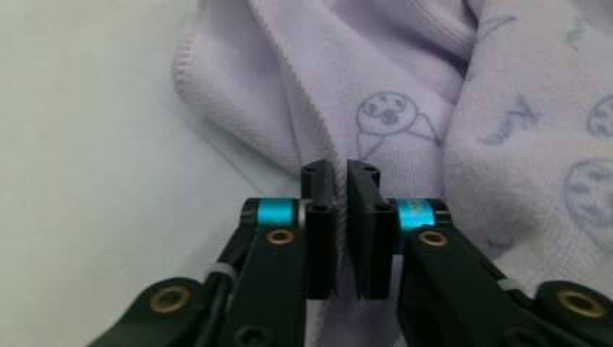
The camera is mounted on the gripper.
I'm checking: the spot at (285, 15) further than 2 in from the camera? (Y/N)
Y.
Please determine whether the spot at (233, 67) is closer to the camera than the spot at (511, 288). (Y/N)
N.
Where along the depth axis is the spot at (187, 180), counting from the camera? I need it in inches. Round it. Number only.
5
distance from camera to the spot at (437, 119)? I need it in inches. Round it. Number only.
4
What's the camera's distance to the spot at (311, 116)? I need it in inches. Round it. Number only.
4
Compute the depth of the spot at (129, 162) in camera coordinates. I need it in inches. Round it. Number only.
5
